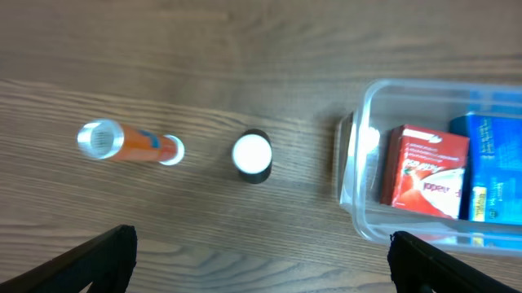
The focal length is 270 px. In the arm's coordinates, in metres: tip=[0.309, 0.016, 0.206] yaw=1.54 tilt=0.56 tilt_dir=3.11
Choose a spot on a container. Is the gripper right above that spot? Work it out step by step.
Container: pixel (364, 126)
Going straight down, the gripper lands at: (261, 194)
Error right in the picture: about 0.084 m
Error up in the picture: about 0.064 m
Picture right, in the arm's axes = (cos(yaw), sin(yaw)) = (cos(1.54), sin(1.54)) = (0.031, 1.000)
Picture up, in the arm's axes = (-sin(yaw), cos(yaw)) = (-1.000, 0.031)
Move = error right * picture right + error up * picture up = 0.084 * (0.031, 1.000) + 0.064 * (-1.000, 0.031) = (-0.061, 0.086) m
Goal = tip + move = (0.309, 0.016) + (-0.061, 0.086) = (0.248, 0.102) m
Length of the move = sqrt((-0.061)^2 + 0.086^2) = 0.105 m
Lined up (within 0.02 m)? 0.105 >= 0.02, so no
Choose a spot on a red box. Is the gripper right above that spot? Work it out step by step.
Red box: pixel (426, 159)
Going straight down, the gripper lands at: (261, 194)
Error right in the picture: about 0.173 m
Error up in the picture: about 0.040 m
Picture right, in the arm's axes = (cos(yaw), sin(yaw)) = (cos(1.54), sin(1.54)) = (0.031, 1.000)
Picture up, in the arm's axes = (-sin(yaw), cos(yaw)) = (-1.000, 0.031)
Move = error right * picture right + error up * picture up = 0.173 * (0.031, 1.000) + 0.040 * (-1.000, 0.031) = (-0.035, 0.174) m
Goal = tip + move = (0.309, 0.016) + (-0.035, 0.174) = (0.274, 0.190) m
Length of the move = sqrt((-0.035)^2 + 0.174^2) = 0.177 m
Lined up (within 0.02 m)? 0.177 >= 0.02, so no
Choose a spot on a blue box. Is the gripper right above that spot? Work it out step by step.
Blue box: pixel (492, 188)
Going straight down, the gripper lands at: (261, 194)
Error right in the picture: about 0.235 m
Error up in the picture: about 0.011 m
Picture right, in the arm's axes = (cos(yaw), sin(yaw)) = (cos(1.54), sin(1.54)) = (0.031, 1.000)
Picture up, in the arm's axes = (-sin(yaw), cos(yaw)) = (-1.000, 0.031)
Move = error right * picture right + error up * picture up = 0.235 * (0.031, 1.000) + 0.011 * (-1.000, 0.031) = (-0.004, 0.235) m
Goal = tip + move = (0.309, 0.016) + (-0.004, 0.235) = (0.305, 0.251) m
Length of the move = sqrt((-0.004)^2 + 0.235^2) = 0.235 m
Lined up (within 0.02 m)? 0.235 >= 0.02, so no
